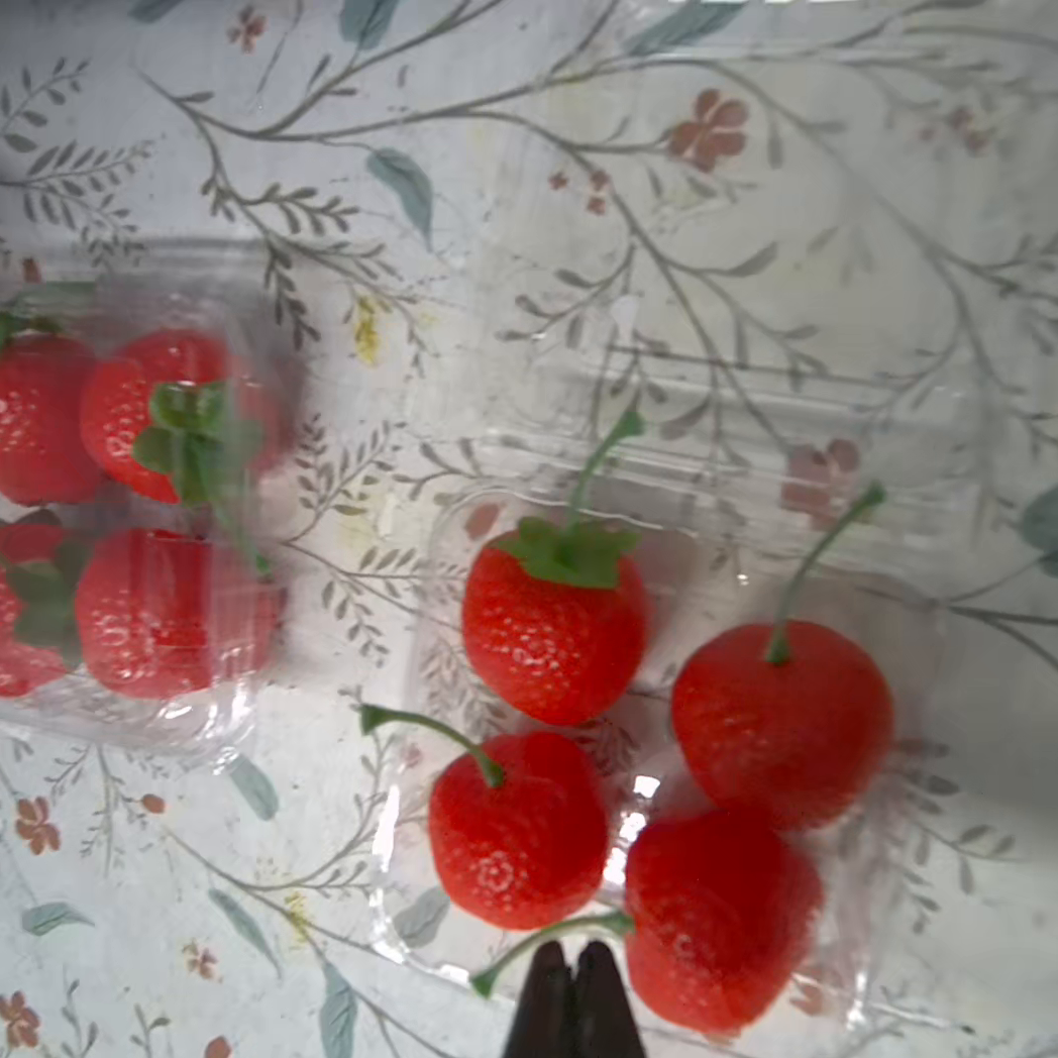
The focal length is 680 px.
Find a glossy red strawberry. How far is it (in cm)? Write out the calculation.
Position in the image: (178, 616)
Endpoints: (155, 699), (193, 538)
Size in pixels = √((193 - 155)² + (699 - 538)²) = 165 px
Actual size ≈ 3.5 cm
Depth = focal length · actual size / size in pixels = 680 · 3.5 / 165 = 14.4 cm
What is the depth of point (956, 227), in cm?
13.6
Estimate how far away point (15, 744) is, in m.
0.214
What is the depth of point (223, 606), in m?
0.153
